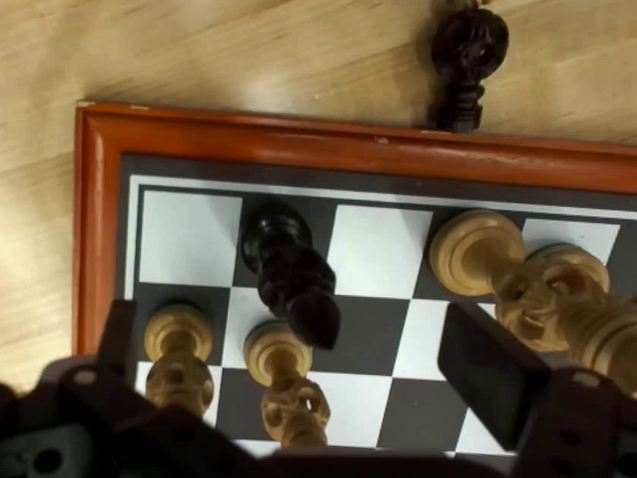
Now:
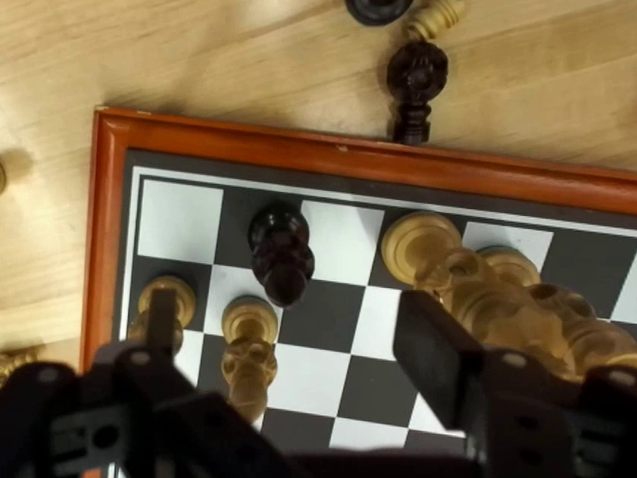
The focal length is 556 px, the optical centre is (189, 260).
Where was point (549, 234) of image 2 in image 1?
[615, 227]
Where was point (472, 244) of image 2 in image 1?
[531, 244]
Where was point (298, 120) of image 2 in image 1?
[326, 108]
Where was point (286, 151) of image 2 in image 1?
[316, 146]
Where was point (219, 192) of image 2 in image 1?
[237, 200]
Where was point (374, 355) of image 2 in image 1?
[421, 376]
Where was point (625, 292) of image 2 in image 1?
out of view
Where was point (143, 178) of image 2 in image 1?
[143, 188]
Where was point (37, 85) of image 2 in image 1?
out of view
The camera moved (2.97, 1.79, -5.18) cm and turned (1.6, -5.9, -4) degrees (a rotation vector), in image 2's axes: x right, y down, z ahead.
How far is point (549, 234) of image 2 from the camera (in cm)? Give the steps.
Match in image 1: (615, 227)
Lens distortion: small
Without the rotation = (615, 227) rotated by (-1.6, 5.9, 4) degrees = (715, 275)
Parallax in x = 715 - 549 = 166 px
Pixels from centre = 715 - 189 = 526 px
Depth = (focal length * move right - pixels from centre * move ahead) / parallax = (556 * 2.97 - 526 * (-5.18)) / 166 = (1651.32 - (-2724.68)) / 166 = 4376 / 166 = 26.4 cm
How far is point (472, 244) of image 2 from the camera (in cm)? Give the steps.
Match in image 1: (531, 244)
Lens distortion: small
Without the rotation = (531, 244) rotated by (-1.6, 5.9, 4) degrees = (615, 287)
Parallax in x = 615 - 472 = 143 px
Pixels from centre = 615 - 189 = 426 px
Depth = (focal length * move right - pixels from centre * move ahead) / parallax = (556 * 2.97 - 426 * (-5.18)) / 143 = (1651.32 - (-2206.68)) / 143 = 3858 / 143 = 27.0 cm
